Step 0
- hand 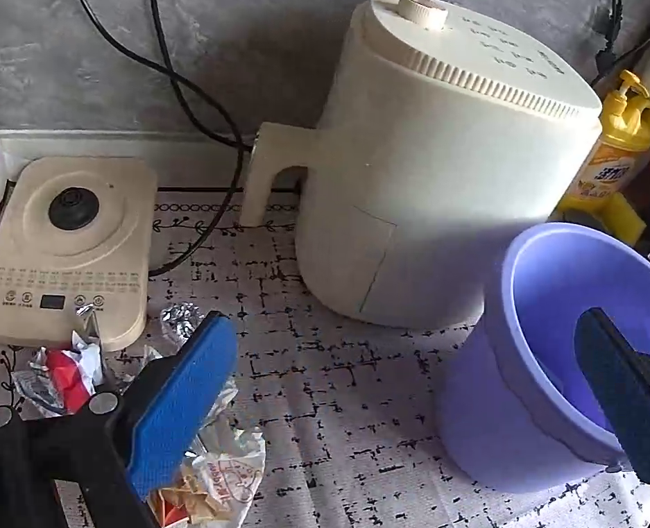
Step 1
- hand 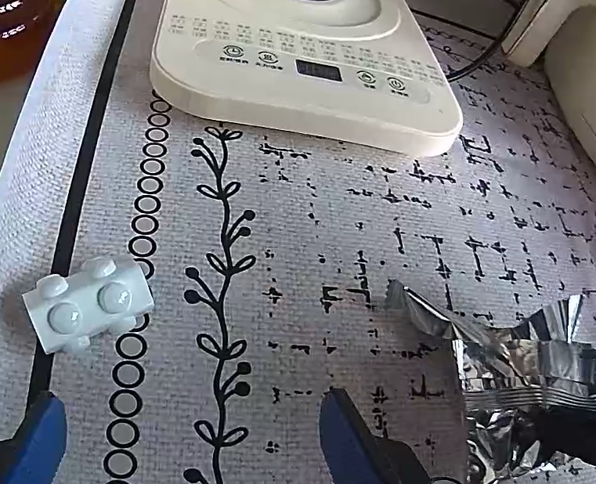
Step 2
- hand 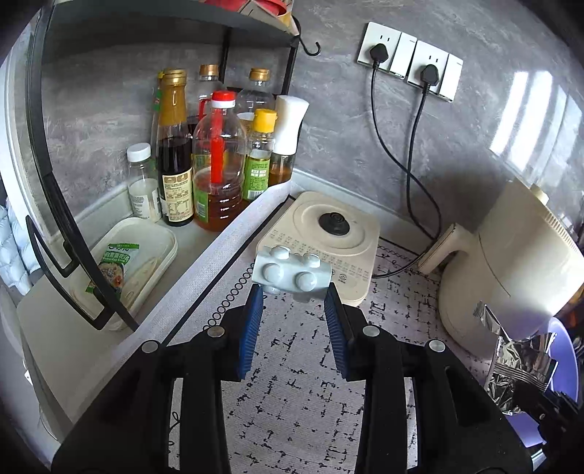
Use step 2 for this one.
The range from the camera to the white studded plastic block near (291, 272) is 0.113 metres.
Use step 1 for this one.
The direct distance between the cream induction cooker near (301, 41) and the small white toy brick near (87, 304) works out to 0.188 metres.
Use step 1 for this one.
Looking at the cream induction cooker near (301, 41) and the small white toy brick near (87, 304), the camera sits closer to the small white toy brick.
